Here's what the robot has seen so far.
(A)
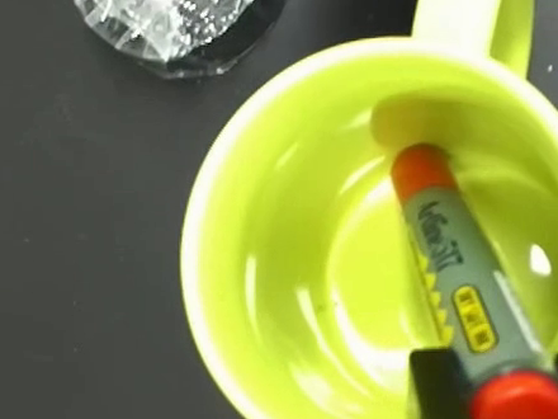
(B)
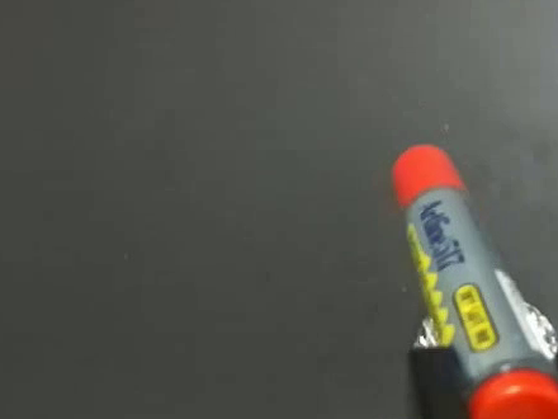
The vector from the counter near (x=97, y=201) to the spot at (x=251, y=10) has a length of 14.5 cm.
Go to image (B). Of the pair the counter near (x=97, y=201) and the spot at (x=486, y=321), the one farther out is the counter near (x=97, y=201).
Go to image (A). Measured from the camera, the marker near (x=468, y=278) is 16.9 cm away.
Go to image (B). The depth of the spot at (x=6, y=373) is 56.4 cm.
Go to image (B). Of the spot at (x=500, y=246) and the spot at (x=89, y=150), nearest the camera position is the spot at (x=500, y=246).
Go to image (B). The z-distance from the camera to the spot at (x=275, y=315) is 50.9 cm.
